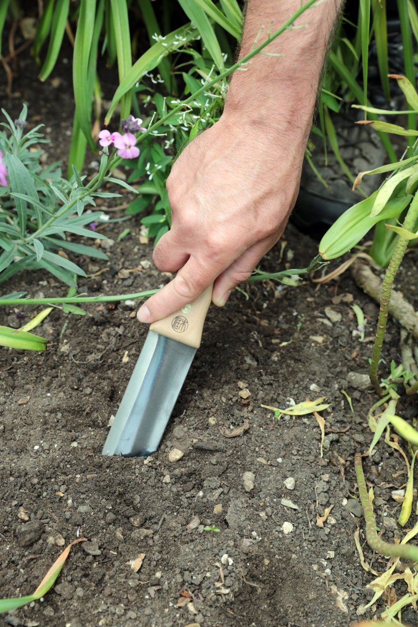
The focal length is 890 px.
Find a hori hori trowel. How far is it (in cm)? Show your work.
Pixel: (157, 380)
Opposite edges: (122, 454), (211, 285)
Apparent size = √((211 − 122)² + (454 − 285)²) = 191 px
Real size ≈ 13.5 cm
Distance from the camera = focal length × real size / apparent size = 890 × 13.5 / 191 = 62.9 cm
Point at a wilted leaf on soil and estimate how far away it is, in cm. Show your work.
Pixel: (300, 407)
Opposite edges: (261, 406), (328, 404)
Apparent size = √((328 − 261)² + (406 − 404)²) = 67 px
Real size ≈ 5.0 cm
Distance from the camera = focal length × real size / apparent size = 890 × 5.0 / 67 = 66.4 cm
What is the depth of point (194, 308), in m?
0.616
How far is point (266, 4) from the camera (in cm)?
60.9
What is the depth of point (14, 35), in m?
0.923
